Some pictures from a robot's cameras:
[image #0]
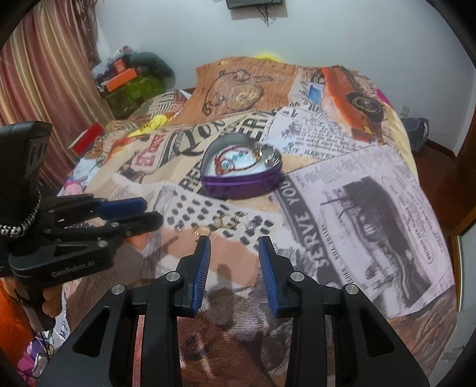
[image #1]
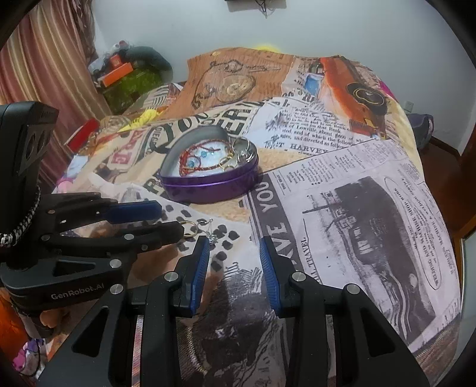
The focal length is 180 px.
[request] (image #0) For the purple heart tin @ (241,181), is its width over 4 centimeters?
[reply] Yep
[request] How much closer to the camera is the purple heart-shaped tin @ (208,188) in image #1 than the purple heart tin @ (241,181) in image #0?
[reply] 3.3 centimeters
